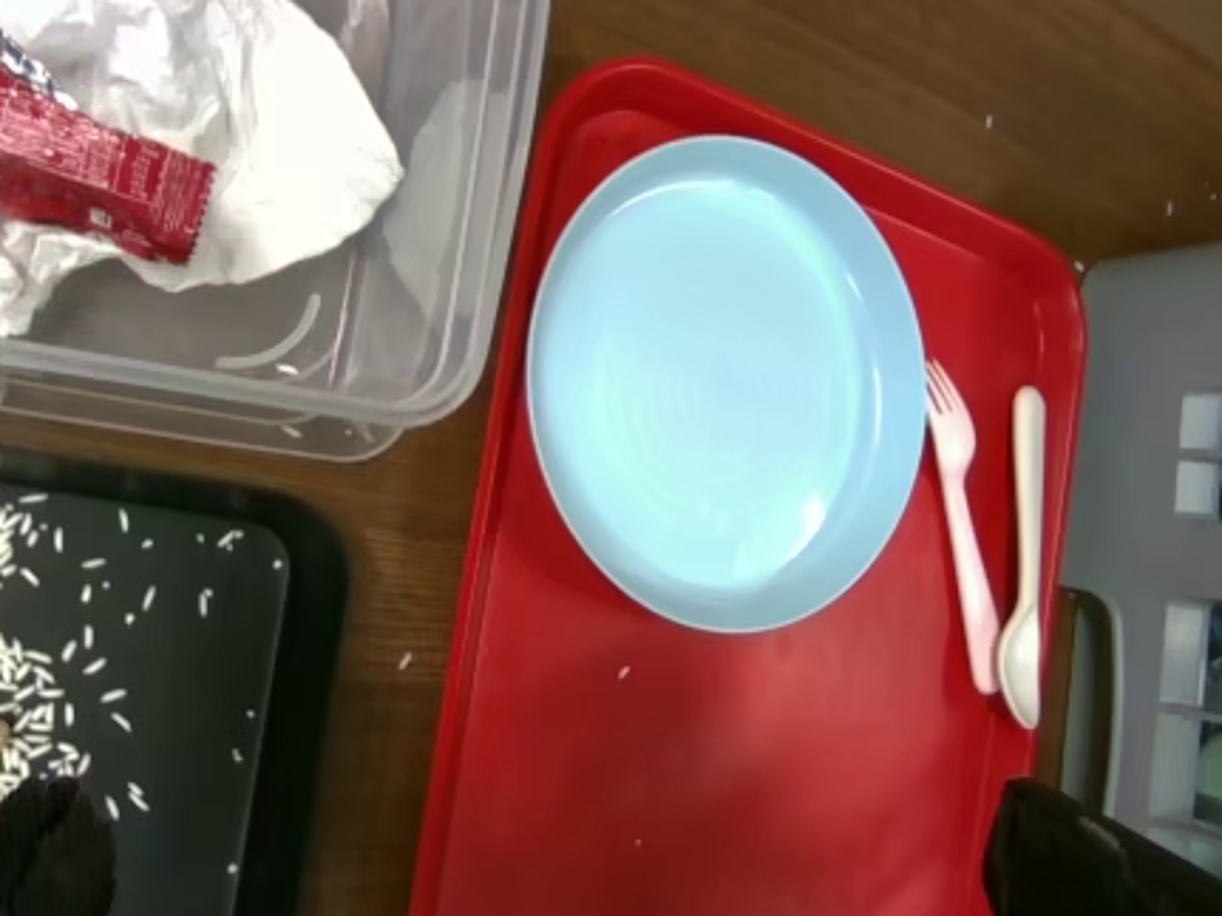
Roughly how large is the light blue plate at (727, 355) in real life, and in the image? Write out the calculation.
Physical span ≈ 18.5 cm
Edges: (725, 137), (725, 630)
Span in the image = 630 − 137 = 493 px
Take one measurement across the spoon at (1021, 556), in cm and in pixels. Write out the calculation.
Physical span ≈ 15.5 cm
Edges: (1018, 721), (1025, 389)
Span in the image = √((1025 − 1018)² + (721 − 389)²) = 332 px
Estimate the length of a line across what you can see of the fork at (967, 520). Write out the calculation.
Physical span ≈ 14.9 cm
Edges: (943, 371), (995, 690)
Span in the image = √((995 − 943)² + (690 − 371)²) = 323 px
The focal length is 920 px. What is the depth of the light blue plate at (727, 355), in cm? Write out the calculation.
Depth = focal length × physical span ÷ span in the image = 920 × 18.5 ÷ 493 = 34.5 cm
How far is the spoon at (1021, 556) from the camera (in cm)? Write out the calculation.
Depth = focal length × physical span ÷ span in the image = 920 × 15.5 ÷ 332 = 43.0 cm
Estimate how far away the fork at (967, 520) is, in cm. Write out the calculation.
Depth = focal length × physical span ÷ span in the image = 920 × 14.9 ÷ 323 = 42.4 cm
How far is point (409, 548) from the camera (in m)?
0.312
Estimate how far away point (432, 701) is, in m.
0.316
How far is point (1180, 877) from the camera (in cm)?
6.9
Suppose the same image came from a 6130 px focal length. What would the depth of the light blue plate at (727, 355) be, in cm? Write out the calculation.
Depth = focal length × physical span ÷ span in the image = 6130 × 18.5 ÷ 493 = 230.0 cm
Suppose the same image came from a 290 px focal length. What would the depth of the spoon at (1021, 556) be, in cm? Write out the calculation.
Depth = focal length × physical span ÷ span in the image = 290 × 15.5 ÷ 332 = 13.5 cm
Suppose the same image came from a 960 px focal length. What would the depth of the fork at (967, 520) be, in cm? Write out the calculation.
Depth = focal length × physical span ÷ span in the image = 960 × 14.9 ÷ 323 = 44.3 cm
